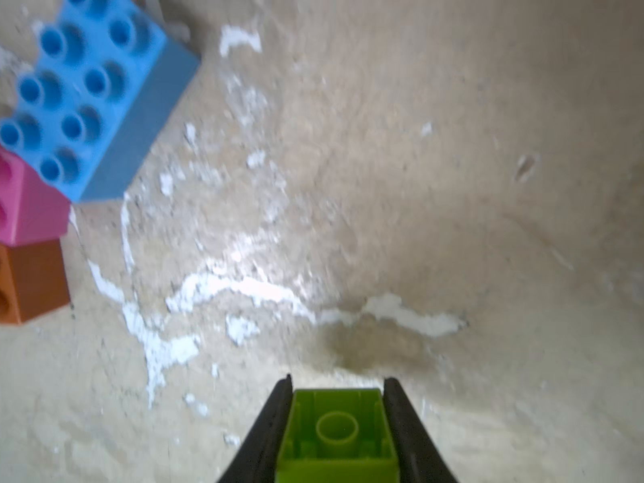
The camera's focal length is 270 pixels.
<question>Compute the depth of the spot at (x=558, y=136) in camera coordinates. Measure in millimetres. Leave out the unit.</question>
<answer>92</answer>
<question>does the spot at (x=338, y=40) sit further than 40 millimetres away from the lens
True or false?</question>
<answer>true</answer>
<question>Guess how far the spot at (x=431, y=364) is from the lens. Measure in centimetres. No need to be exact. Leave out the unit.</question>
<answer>11</answer>
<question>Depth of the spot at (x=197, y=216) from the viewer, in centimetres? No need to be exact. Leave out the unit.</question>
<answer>12</answer>
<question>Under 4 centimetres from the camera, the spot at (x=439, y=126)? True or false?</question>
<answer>false</answer>
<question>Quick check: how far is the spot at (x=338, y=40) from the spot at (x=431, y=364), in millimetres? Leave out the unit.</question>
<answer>124</answer>
